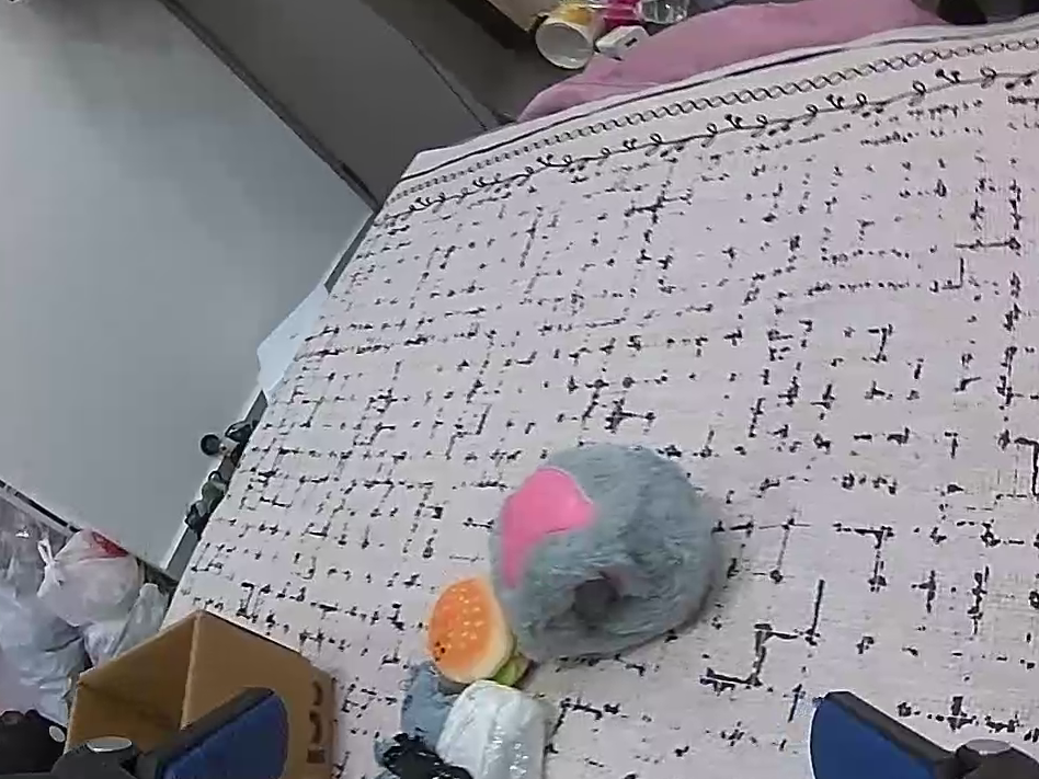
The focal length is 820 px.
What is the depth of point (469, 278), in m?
0.552
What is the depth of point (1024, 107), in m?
0.333
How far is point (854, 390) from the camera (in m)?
0.325
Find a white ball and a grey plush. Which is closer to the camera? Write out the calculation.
White ball: at (497, 742), depth ~ 31.1 cm
Grey plush: at (606, 550), depth ~ 27.5 cm
Compare the depths: 27.5 < 31.1
Closer to the camera: grey plush
